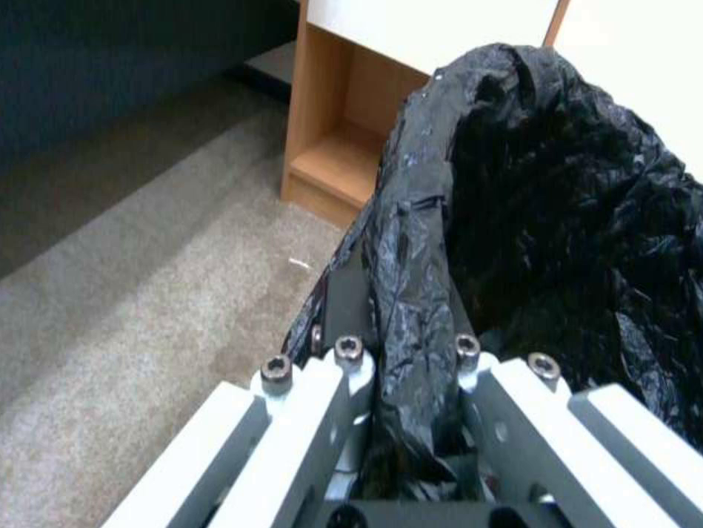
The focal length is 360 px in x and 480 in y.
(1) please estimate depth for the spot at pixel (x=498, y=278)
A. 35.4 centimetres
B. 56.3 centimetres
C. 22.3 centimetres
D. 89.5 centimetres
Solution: C.
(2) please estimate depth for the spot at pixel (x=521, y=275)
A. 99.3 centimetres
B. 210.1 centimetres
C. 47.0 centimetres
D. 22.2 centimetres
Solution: D.
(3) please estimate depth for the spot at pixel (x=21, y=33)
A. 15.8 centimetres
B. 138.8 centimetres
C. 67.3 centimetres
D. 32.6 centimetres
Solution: D.
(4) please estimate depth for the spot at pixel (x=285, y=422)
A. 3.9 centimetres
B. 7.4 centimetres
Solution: B.
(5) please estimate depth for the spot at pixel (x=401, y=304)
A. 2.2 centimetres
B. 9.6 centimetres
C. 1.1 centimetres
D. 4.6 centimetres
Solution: B.
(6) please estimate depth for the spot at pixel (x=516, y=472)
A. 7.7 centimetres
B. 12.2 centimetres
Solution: A.
